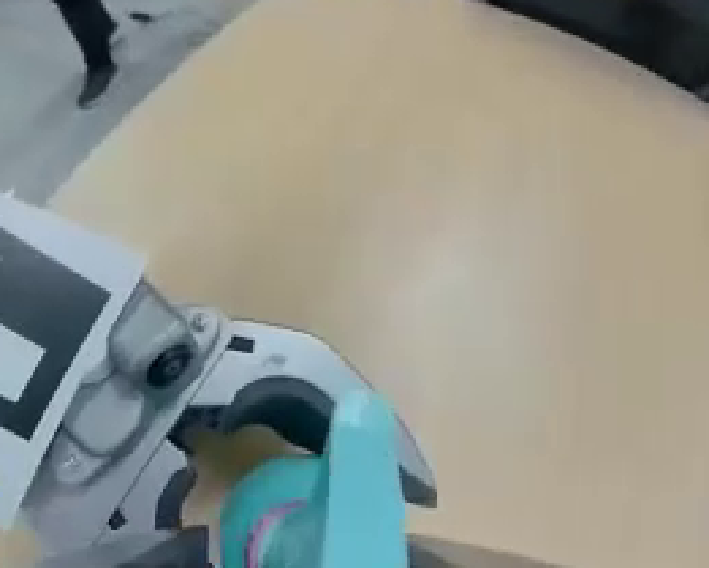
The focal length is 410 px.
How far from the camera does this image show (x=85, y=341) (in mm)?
107

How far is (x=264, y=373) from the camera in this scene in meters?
0.17

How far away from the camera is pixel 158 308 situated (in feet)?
0.41

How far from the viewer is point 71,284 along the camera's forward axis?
0.11 meters

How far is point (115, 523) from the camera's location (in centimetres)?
12.0

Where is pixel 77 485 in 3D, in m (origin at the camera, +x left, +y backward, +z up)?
(0.094, -0.112, -0.069)

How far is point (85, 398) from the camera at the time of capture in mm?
115

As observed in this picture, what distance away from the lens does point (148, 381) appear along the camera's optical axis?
0.13m

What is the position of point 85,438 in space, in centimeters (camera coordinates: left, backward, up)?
(8.8, -11.2, -5.0)

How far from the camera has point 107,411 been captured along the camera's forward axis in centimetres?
11.8

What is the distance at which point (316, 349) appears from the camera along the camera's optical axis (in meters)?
0.18

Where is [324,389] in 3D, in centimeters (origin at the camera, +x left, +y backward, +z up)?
(1.2, -17.4, -4.6)
